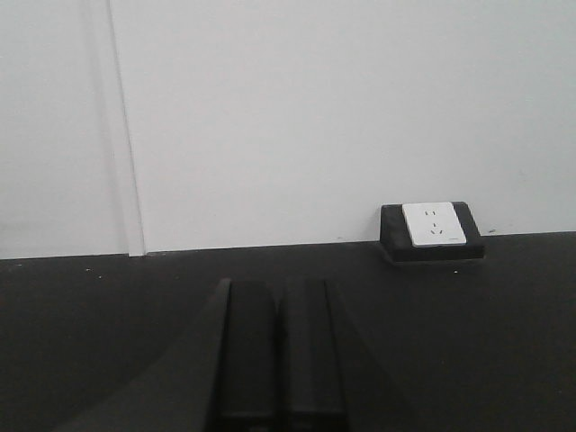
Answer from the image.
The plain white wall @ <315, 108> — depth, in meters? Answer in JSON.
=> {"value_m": 0.717}
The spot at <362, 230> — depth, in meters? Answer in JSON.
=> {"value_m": 0.782}
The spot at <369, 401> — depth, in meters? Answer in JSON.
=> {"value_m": 0.072}
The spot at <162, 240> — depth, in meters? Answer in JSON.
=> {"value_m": 0.772}
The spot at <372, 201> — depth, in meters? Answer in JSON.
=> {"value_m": 0.767}
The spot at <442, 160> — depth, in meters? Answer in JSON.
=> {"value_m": 0.749}
